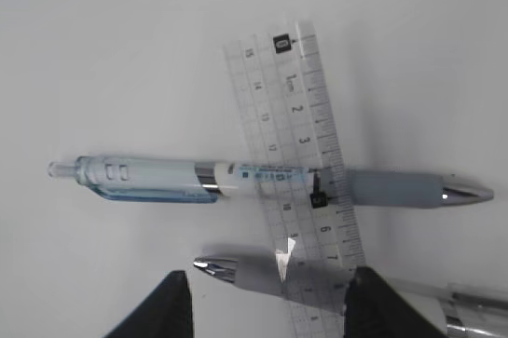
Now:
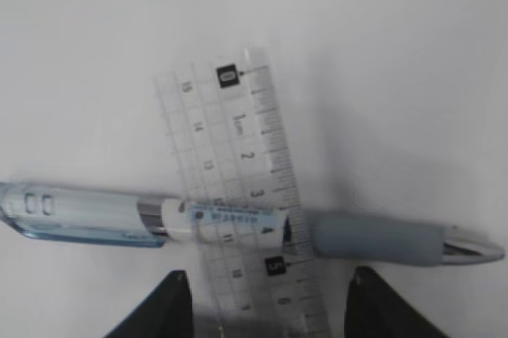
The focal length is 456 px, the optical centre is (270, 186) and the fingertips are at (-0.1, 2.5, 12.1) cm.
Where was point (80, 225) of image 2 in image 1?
[149, 188]
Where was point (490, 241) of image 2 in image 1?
[482, 185]
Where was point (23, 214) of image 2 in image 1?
[105, 180]
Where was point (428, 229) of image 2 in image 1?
[431, 178]
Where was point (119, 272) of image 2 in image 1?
[180, 226]
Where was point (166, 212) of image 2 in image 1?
[218, 174]
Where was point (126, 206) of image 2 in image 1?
[186, 169]
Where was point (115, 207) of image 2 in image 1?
[177, 171]
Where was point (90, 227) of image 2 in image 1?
[157, 189]
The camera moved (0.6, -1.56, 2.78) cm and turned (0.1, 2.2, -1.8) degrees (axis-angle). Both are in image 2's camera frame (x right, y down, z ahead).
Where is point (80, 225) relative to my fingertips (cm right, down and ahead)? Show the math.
Match in image 1: (149, 188)
Lens distortion: small
Corrected for the turn = (149, 188) rotated by (-0.1, -2.2, 1.8) degrees = (130, 185)
Disparity in x = 130 - 80 = 50 px
Pixels from centre = 130 - 270 = -140 px
Depth = (focal length * move right - pixels from centre * move ahead) / disparity = (456 * 0.6 - (-140) * 2.78) / 50 = (273.6 - (-389.2)) / 50 = 662.8 / 50 = 13.3 cm
Right of the camera = (x - centre x) * depth / focal length = (80 - 270) * 13.3 / 456 = -5.5 cm
Down from the camera = (y - centre y) * depth / focal length = (225 - 186) * 13.3 / 456 = 1.1 cm
Offset = (right, down, depth) - fingertips = (-5.5, 1.1, 13.3) - (-0.1, 2.5, 12.1) = (-5.4, -1.4, 1.2) cm
Between the fingers? no
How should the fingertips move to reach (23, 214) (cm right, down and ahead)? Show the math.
Match in image 1: (105, 180)
Lens distortion: small
Corrected for the turn = (105, 180) rotated by (-0.1, -2.2, 1.8) degrees = (85, 175)
Disparity in x = 85 - 23 = 62 px
Pixels from centre = 85 - 270 = -185 px
Depth = (focal length * move right - pixels from centre * move ahead) / disparity = (456 * 0.6 - (-185) * 2.78) / 62 = (273.6 - (-514.3)) / 62 = 787.9 / 62 = 12.7 cm
Right of the camera = (x - centre x) * depth / focal length = (23 - 270) * 12.7 / 456 = -6.9 cm
Down from the camera = (y - centre y) * depth / focal length = (214 - 186) * 12.7 / 456 = 0.8 cm
Offset = (right, down, depth) - fingertips = (-6.9, 0.8, 12.7) - (-0.1, 2.5, 12.1) = (-6.8, -1.7, 0.6) cm
Between the fingers? no
